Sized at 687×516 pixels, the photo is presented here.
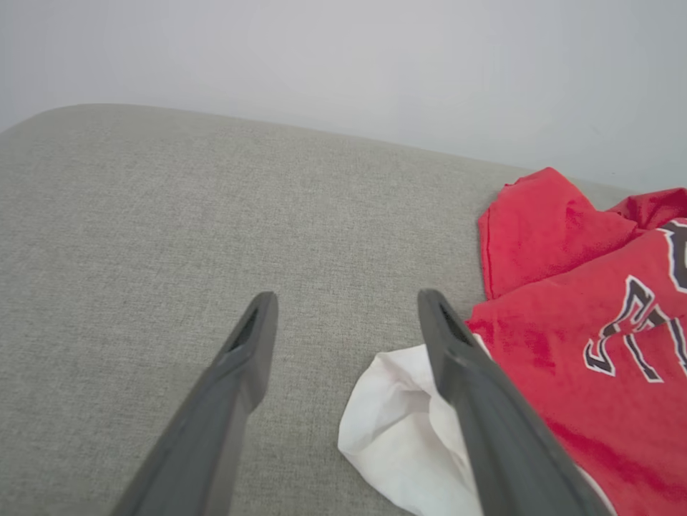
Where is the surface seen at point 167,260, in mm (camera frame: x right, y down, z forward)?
(-116, 2, 232)

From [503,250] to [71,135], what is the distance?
0.41 metres

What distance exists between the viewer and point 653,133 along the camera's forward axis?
1.889 ft

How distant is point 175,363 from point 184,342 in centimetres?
1.3

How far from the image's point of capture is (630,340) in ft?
0.75

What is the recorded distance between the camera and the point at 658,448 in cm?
17.8

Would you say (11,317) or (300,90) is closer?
(11,317)

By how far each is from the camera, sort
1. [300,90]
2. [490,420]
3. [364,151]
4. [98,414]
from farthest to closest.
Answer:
[300,90], [364,151], [98,414], [490,420]

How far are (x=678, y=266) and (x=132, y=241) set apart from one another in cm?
35.9

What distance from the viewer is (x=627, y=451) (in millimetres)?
175

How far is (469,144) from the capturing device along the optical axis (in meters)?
0.60

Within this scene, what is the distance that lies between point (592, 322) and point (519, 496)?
7.59 inches

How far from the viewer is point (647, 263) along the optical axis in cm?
20.7

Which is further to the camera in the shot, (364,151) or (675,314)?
(364,151)

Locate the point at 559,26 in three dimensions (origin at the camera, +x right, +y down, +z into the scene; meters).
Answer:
(0.302, -0.324, 0.481)

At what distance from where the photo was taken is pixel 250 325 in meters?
0.09

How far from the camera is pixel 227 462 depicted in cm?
6.3

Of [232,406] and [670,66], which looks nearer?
[232,406]

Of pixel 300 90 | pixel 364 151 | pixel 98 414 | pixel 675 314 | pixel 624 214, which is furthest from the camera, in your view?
pixel 300 90

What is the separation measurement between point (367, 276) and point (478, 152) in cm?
47.0

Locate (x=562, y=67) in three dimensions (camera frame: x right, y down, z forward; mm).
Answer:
(328, -286, 515)

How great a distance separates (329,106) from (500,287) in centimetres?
43.3

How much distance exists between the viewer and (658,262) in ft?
0.68
